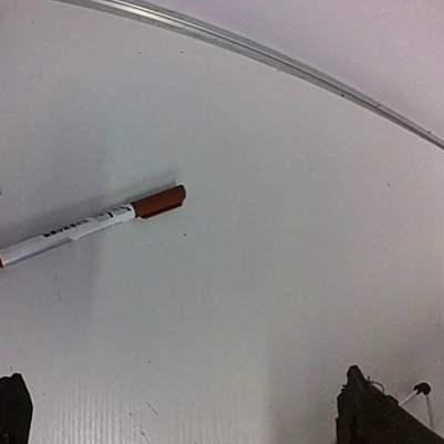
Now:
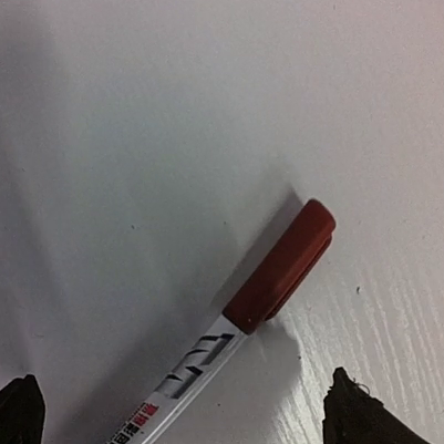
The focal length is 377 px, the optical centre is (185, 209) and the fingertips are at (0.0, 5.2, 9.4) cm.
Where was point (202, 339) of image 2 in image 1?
[118, 206]
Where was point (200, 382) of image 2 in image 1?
[111, 220]
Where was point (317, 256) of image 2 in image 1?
[173, 204]
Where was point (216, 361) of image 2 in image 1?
[121, 216]
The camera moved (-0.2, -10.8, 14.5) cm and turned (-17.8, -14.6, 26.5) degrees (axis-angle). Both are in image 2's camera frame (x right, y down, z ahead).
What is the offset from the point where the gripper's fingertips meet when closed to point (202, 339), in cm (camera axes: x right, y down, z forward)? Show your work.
In image 1: (118, 206)
Lens distortion: small
Corrected for the turn = (118, 206) rotated by (17.8, 14.6, -26.5) degrees = (190, 99)
Parallax in y = 99 − 339 = -240 px
Pixels from centre = 99 − 209 = -110 px
Depth = (focal length × move down − pixels from centre × move ahead) / parallax = (377 × (-10.8) − (-110) × 14.5) / (-240) = (-4071.6 − (-1595)) / (-240) = -2476.6 / (-240) = 10.3 cm
Right of the camera ≈ 0.5 cm
Down from the camera ≈ 3.7 cm
From the fingertips = (right, down, depth) − fingertips = (0.5, 3.7, 10.3) − (0.0, 5.2, 9.4) = (0.5, -1.5, 0.9) cm
Between the fingers? maybe
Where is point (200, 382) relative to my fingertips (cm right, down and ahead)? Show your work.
In image 1: (111, 220)
Lens distortion: large, but it has little effect on this depth
Corrected for the turn = (111, 220) rotated by (17.8, 14.6, -26.5) degrees = (190, 115)
Parallax in y = 115 − 382 = -267 px
Pixels from centre = 115 − 209 = -94 px
Depth = (focal length × move down − pixels from centre × move ahead) / parallax = (377 × (-10.8) − (-94) × 14.5) / (-267) = (-4071.6 − (-1363)) / (-267) = -2708.6 / (-267) = 10.1 cm
Right of the camera ≈ 0.4 cm
Down from the camera ≈ 5.0 cm
From the fingertips = (right, down, depth) − fingertips = (0.4, 5.0, 10.1) − (0.0, 5.2, 9.4) = (0.4, -0.2, 0.7) cm
Between the fingers? maybe
